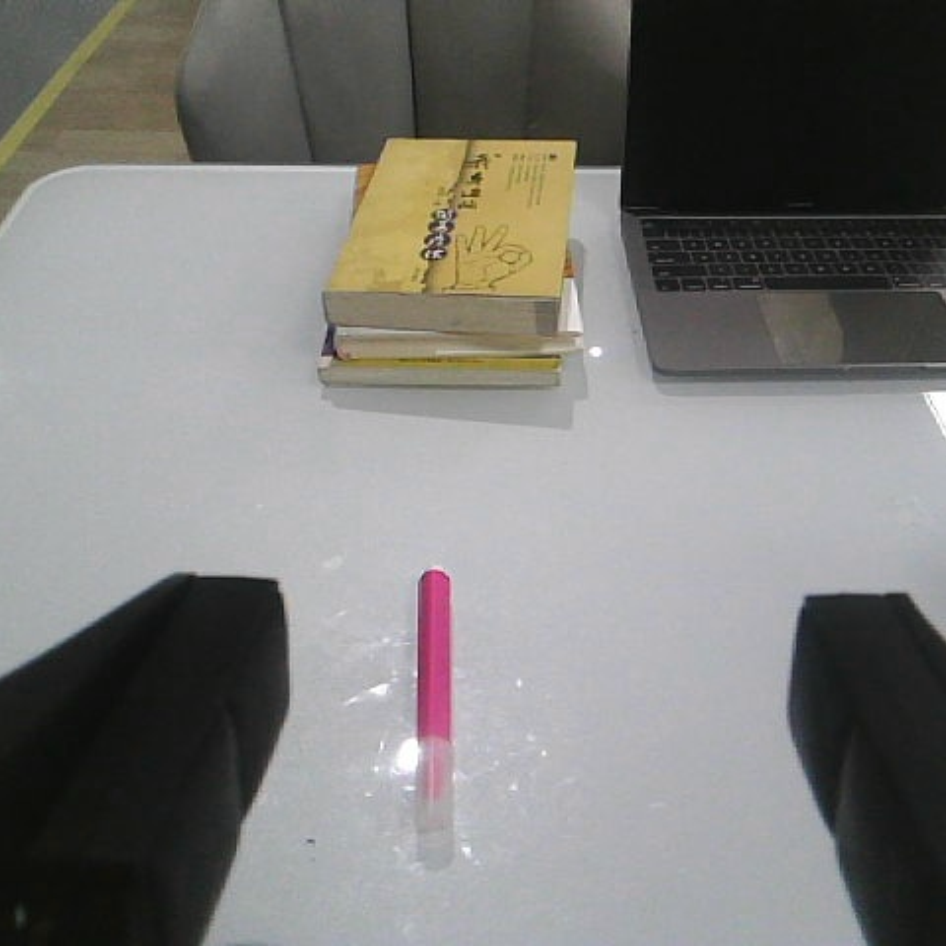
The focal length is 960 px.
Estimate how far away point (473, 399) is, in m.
0.612
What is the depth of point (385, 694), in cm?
45.2
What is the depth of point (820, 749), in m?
0.095
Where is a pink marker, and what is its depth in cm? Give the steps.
Location: (436, 767)
Edges: (435, 568), (435, 830)
Size in the image = 830 - 568 = 262 px
Actual size ~ 12.5 cm
Depth = focal length * actual size / size in the image = 960 * 12.5 / 262 = 45.8 cm
